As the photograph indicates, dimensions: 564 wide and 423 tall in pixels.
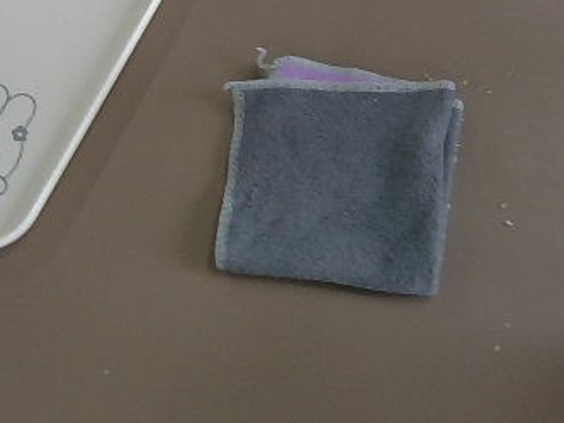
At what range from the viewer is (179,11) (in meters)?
0.487

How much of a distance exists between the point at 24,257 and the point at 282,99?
172mm

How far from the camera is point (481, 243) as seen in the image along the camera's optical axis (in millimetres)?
429

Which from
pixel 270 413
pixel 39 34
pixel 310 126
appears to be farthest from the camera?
pixel 39 34

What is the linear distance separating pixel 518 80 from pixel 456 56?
3.9cm

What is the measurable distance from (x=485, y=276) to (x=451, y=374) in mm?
55

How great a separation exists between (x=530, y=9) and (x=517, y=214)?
0.424ft

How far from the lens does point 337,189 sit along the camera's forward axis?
17.14 inches

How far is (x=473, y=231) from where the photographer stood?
431 mm

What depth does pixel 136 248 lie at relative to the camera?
0.450 meters

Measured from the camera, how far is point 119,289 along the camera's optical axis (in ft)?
1.460

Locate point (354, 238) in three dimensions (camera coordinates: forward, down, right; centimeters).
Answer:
(42.6, 1.5, 3.9)

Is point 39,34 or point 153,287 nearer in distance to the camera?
point 153,287

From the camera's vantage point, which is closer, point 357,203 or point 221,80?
point 357,203

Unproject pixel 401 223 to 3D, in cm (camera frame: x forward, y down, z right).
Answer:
(42.3, 0.6, 6.5)

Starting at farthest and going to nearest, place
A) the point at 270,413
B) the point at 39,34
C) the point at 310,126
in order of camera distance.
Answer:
the point at 39,34
the point at 310,126
the point at 270,413

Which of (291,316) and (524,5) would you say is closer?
(291,316)

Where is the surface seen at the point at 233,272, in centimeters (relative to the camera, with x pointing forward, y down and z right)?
(43.9, 3.3, -2.7)

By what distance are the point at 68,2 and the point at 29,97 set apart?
2.64 inches

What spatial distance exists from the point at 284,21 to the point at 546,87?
0.162m

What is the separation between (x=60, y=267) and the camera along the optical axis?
1.485 feet

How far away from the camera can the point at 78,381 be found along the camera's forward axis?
1.426ft

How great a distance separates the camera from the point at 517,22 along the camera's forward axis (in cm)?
46.0
